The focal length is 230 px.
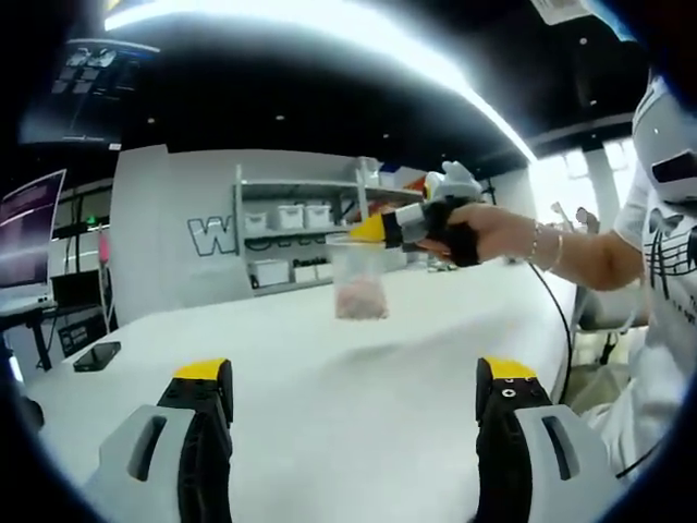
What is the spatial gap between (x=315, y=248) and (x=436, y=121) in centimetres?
258.1

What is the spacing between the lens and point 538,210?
3673mm

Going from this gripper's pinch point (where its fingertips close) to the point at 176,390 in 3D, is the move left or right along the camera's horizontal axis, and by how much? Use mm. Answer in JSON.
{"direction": "left", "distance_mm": 67}

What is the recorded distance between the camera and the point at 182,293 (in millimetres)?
2075

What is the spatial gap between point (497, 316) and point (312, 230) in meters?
2.228

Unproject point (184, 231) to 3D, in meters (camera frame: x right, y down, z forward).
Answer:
(-1.958, -0.359, 2.179)

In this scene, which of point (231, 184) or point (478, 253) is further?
point (231, 184)

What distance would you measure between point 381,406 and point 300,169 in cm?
340.8

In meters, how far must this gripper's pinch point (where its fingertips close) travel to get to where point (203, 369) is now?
0.079

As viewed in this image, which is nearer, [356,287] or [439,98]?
[356,287]

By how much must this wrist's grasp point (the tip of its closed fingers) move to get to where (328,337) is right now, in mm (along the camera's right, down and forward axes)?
(-38, 79, 259)

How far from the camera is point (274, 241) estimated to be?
280.5cm

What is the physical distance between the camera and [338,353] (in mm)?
307

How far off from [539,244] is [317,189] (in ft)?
9.063

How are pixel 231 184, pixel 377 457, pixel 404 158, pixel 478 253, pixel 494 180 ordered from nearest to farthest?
pixel 377 457, pixel 478 253, pixel 231 184, pixel 404 158, pixel 494 180

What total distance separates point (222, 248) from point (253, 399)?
2.730m

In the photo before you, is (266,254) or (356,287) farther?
(266,254)

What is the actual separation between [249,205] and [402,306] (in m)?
2.607

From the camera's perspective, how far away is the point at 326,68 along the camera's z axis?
64.36 inches

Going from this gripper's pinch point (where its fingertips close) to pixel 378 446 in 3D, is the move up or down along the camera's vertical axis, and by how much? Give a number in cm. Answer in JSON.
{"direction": "down", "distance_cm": 7.5}

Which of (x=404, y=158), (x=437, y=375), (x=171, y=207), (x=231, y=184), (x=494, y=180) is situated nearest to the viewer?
(x=437, y=375)

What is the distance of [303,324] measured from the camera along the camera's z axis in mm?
492

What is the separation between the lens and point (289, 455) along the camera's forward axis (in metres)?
0.112

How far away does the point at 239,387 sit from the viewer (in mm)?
212

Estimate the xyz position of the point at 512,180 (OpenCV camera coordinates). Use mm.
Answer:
(3769, -1920, 4223)

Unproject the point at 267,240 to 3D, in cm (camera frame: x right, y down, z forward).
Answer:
(-105.5, -27.4, 275.3)

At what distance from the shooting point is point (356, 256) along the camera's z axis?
28.3cm
